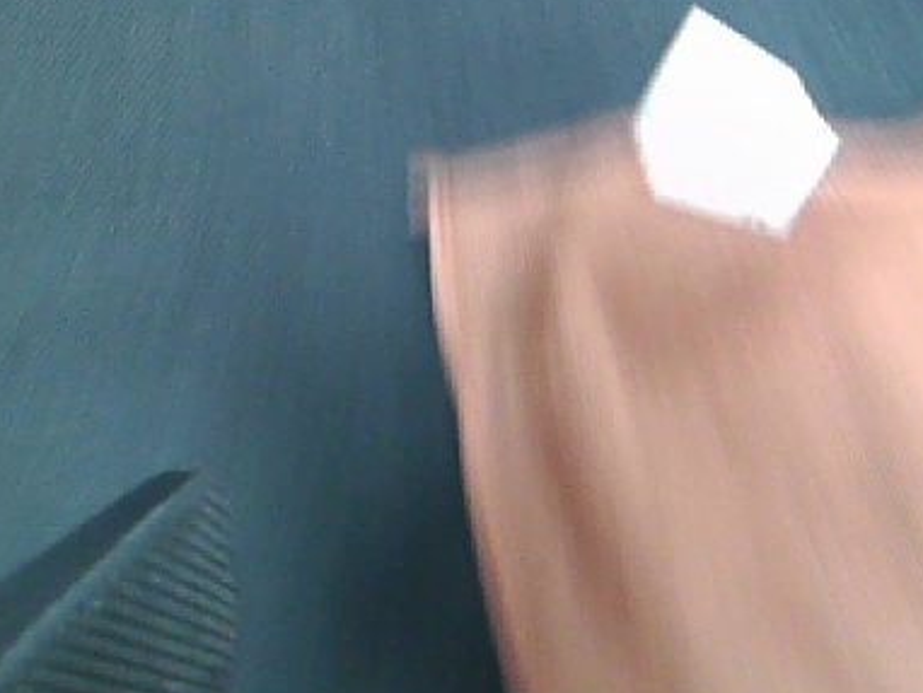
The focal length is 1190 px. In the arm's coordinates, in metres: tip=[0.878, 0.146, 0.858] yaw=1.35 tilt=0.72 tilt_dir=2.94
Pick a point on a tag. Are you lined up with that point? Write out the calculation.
Tag: pixel (733, 126)
Where the gripper would land if it went straight down: (623, 613)
Error right in the picture ≈ 0.025 m
Error up in the picture ≈ 0.105 m
Picture right, in the arm's axes = (cos(yaw), sin(yaw)) = (cos(1.35), sin(1.35)) = (0.219, 0.976)
Picture up, in the arm's axes = (-sin(yaw), cos(yaw)) = (-0.976, 0.219)
Move = error right * picture right + error up * picture up = 0.025 * (0.219, 0.976) + 0.105 * (-0.976, 0.219) = (-0.097, 0.047) m
New position = tip + move = (0.878, 0.146) + (-0.097, 0.047) = (0.781, 0.193) m
Length of the move = sqrt((-0.097)^2 + 0.047^2) = 0.108 m
Lined up (within 0.02 m)? 0.108 >= 0.02, so no
